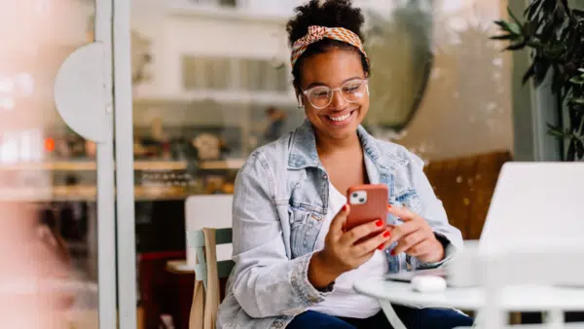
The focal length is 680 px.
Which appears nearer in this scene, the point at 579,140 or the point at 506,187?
the point at 506,187

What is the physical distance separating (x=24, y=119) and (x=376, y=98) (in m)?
2.52

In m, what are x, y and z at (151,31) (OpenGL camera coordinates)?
(-1.04, 0.98, -5.04)

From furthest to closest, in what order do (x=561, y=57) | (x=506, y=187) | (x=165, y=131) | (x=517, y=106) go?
(x=165, y=131)
(x=517, y=106)
(x=561, y=57)
(x=506, y=187)

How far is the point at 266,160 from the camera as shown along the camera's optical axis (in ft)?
6.66

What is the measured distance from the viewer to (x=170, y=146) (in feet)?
17.3

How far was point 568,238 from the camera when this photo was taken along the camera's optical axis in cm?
142

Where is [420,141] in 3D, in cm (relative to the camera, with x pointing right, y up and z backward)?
(80, 14, -422)

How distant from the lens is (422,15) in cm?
448

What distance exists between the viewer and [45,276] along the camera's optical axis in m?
3.05

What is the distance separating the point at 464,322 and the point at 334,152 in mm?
652

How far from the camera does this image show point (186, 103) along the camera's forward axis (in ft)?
18.0

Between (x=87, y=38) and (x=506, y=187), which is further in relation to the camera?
(x=87, y=38)

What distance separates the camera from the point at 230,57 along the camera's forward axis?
542 centimetres

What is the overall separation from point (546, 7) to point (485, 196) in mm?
1049

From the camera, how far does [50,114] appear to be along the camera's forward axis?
297 centimetres

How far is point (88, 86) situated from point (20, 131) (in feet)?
1.68

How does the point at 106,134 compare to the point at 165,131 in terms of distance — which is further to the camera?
the point at 165,131

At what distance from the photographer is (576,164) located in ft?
4.65

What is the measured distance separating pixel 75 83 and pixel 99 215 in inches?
21.2

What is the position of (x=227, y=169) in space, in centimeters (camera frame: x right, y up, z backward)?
(-51, -4, -532)

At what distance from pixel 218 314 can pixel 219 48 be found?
147 inches

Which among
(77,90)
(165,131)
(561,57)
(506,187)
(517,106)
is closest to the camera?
(506,187)
